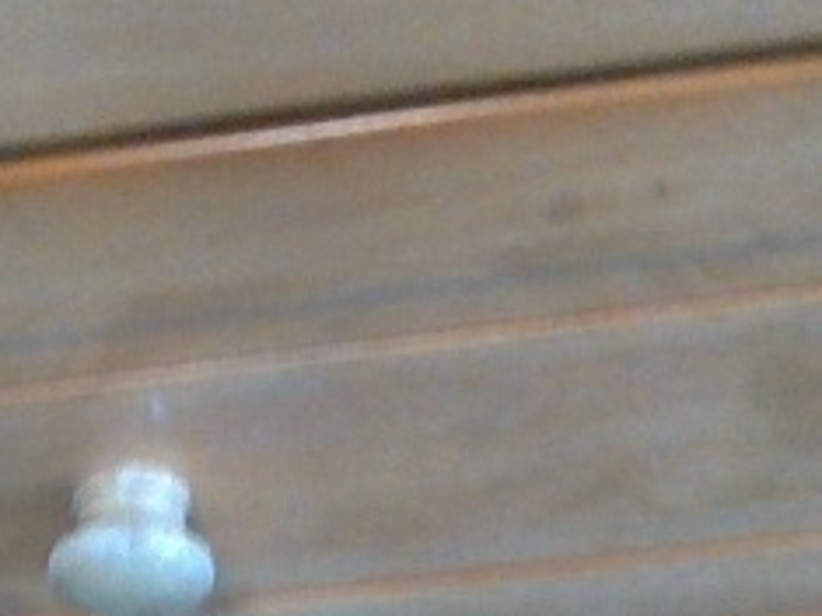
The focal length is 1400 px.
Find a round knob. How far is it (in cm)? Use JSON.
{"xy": [127, 565], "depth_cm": 20.6}
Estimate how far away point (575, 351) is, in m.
0.192
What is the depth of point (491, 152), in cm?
16.0
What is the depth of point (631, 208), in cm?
16.9
